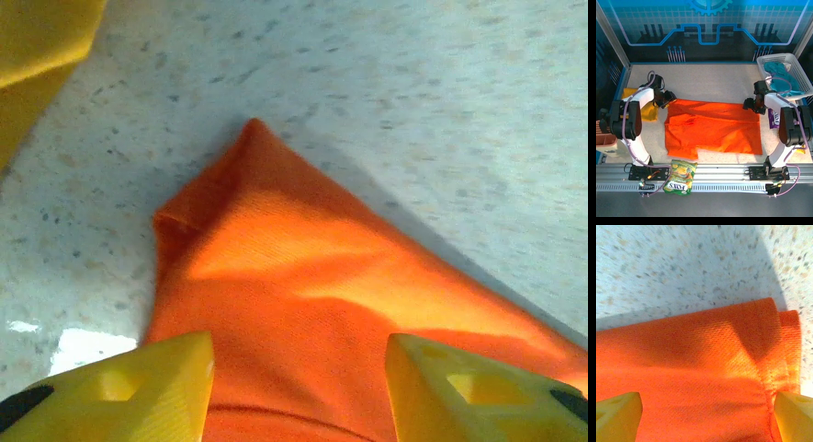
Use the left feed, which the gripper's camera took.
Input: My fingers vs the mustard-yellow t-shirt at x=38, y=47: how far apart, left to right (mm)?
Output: Left: 55mm
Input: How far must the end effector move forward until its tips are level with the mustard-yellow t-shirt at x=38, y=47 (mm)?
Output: 14mm
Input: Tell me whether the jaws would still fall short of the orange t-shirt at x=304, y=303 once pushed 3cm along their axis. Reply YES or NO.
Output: YES
